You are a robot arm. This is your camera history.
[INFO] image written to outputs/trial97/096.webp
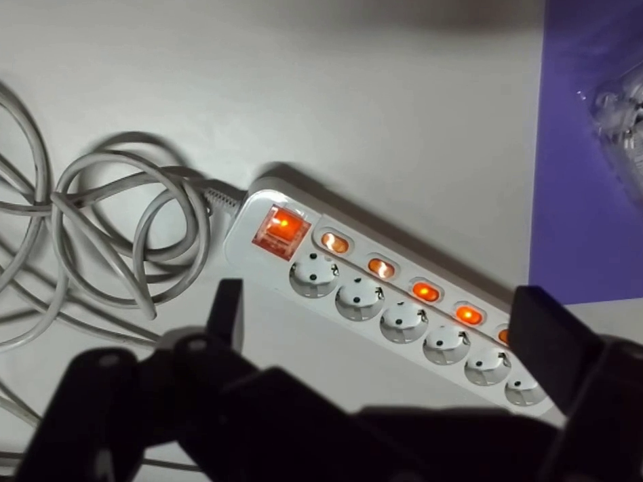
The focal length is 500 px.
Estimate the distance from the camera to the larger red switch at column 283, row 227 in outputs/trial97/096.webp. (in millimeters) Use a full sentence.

The larger red switch at column 283, row 227 in outputs/trial97/096.webp has a depth from the camera of 376 millimeters.

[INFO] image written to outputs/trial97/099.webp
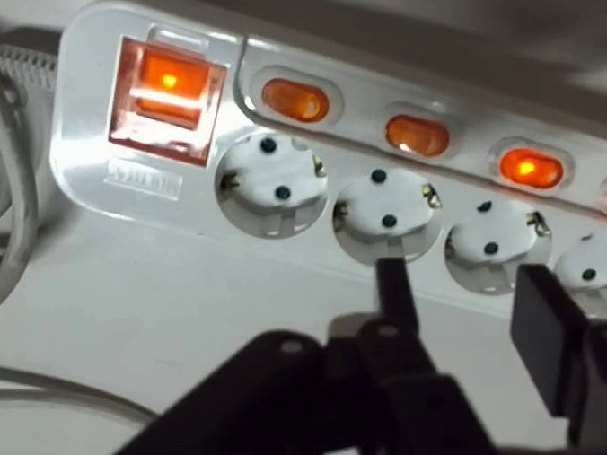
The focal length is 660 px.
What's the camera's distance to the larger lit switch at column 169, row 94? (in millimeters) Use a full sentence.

Relative to the camera, the larger lit switch at column 169, row 94 sits at a depth of 218 millimeters.

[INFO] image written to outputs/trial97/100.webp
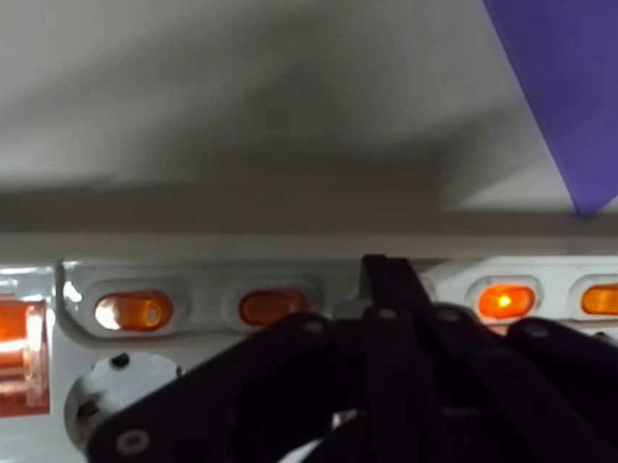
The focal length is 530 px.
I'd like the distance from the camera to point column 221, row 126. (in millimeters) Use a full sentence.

In this image, the depth of point column 221, row 126 is roughly 186 millimeters.

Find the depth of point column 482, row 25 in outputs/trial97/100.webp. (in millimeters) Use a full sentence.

As far as I can tell, point column 482, row 25 in outputs/trial97/100.webp is 203 millimeters from the camera.

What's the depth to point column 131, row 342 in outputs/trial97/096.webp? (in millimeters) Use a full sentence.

Point column 131, row 342 in outputs/trial97/096.webp lies at roughly 442 millimeters from the camera.

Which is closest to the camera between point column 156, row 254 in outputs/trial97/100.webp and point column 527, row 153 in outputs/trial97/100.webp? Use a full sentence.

Comparing point column 156, row 254 in outputs/trial97/100.webp and point column 527, row 153 in outputs/trial97/100.webp, the smaller distance from the camera belongs to point column 156, row 254 in outputs/trial97/100.webp.

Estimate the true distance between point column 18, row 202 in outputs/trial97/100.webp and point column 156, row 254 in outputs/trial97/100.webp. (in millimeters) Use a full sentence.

Taking depth into account, point column 18, row 202 in outputs/trial97/100.webp and point column 156, row 254 in outputs/trial97/100.webp are 55 millimeters apart.

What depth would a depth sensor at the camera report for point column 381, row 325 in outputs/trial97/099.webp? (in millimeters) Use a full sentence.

Point column 381, row 325 in outputs/trial97/099.webp sits 129 millimeters from the camera.

